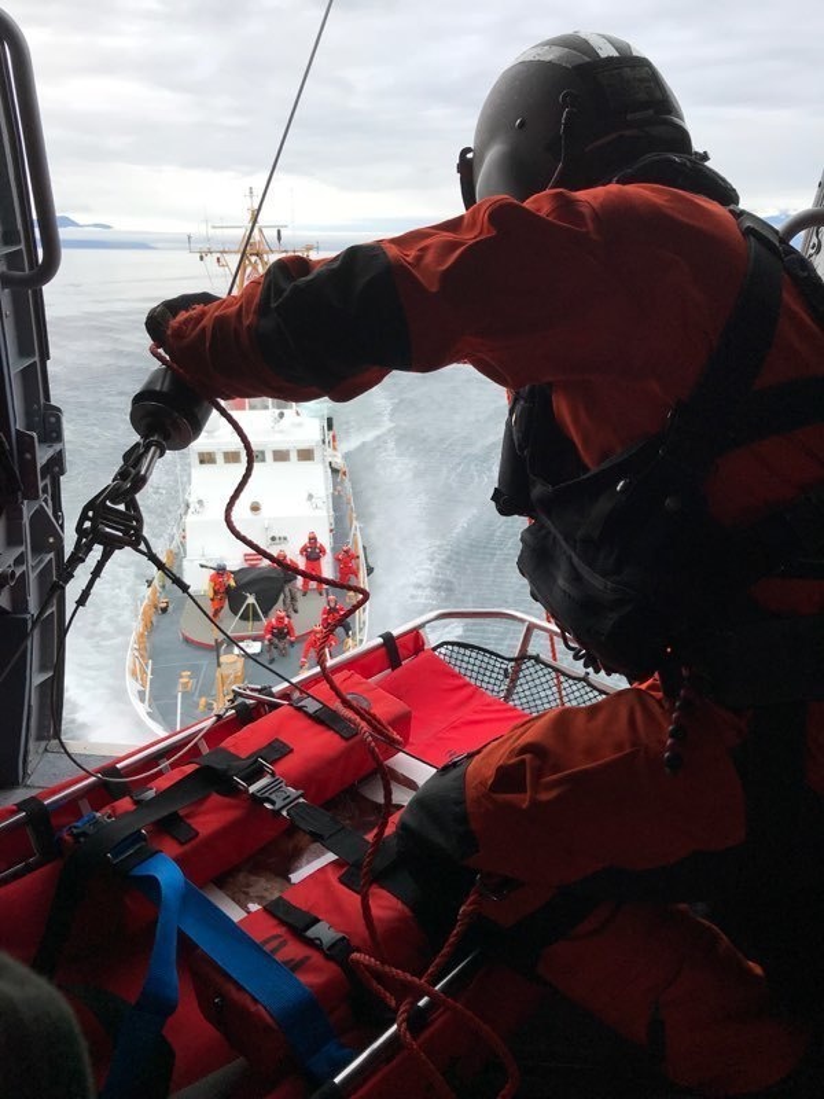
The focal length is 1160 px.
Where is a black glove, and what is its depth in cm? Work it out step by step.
Pixel: (170, 312)
Edge pixels: (146, 330), (213, 294)
Size in pixels = √((213 - 146)² + (330 - 294)²) = 76 px
Actual size ≈ 9.1 cm
Depth = focal length · actual size / size in pixels = 1160 · 9.1 / 76 = 138.9 cm
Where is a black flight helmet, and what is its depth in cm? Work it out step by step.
Pixel: (570, 120)
Edge pixels: (458, 166), (664, 81)
Size in pixels = √((664 - 458)² + (166 - 81)²) = 223 px
Actual size ≈ 29.0 cm
Depth = focal length · actual size / size in pixels = 1160 · 29.0 / 223 = 150.9 cm
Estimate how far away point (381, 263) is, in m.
1.235
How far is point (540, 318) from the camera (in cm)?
124.4
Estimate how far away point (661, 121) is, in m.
1.475
